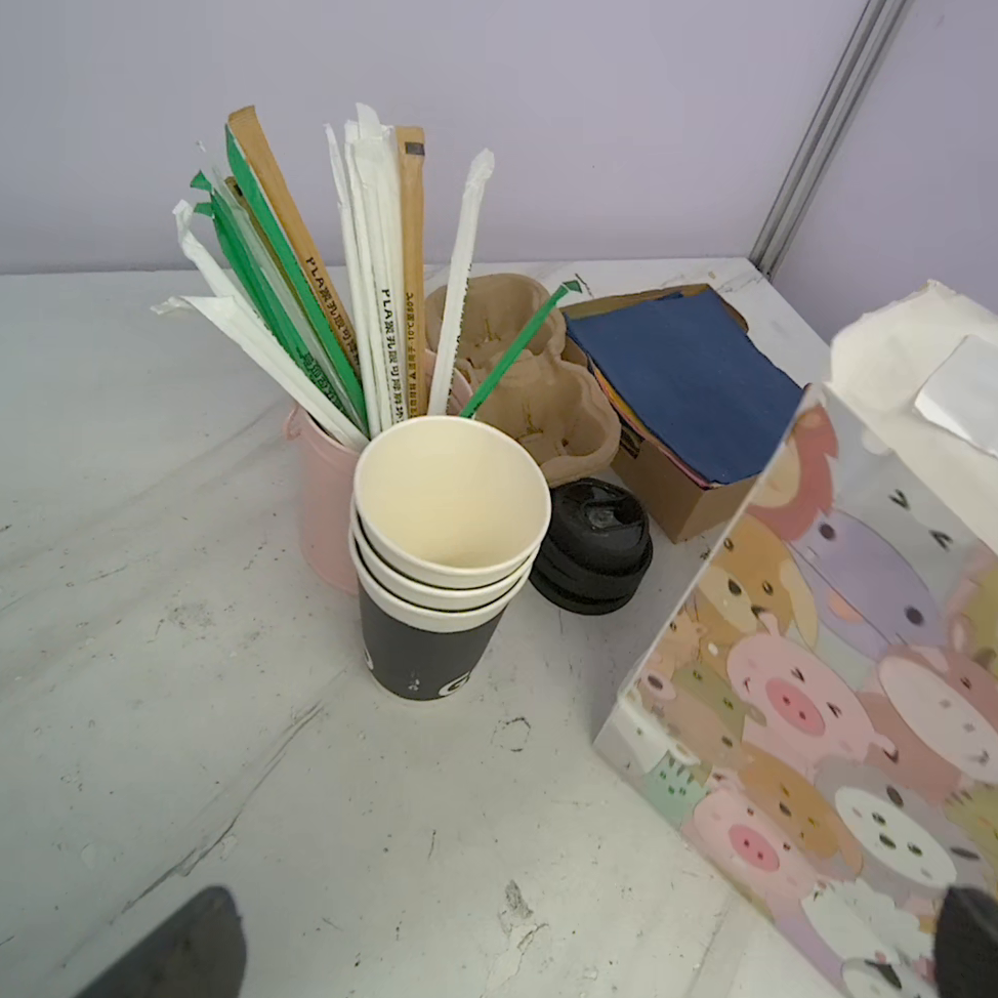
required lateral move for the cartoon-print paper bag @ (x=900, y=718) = right
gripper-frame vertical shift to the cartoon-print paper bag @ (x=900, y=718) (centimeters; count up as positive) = -8.8
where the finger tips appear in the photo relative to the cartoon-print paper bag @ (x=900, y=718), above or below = below
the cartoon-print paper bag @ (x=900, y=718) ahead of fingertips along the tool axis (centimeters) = 14.3
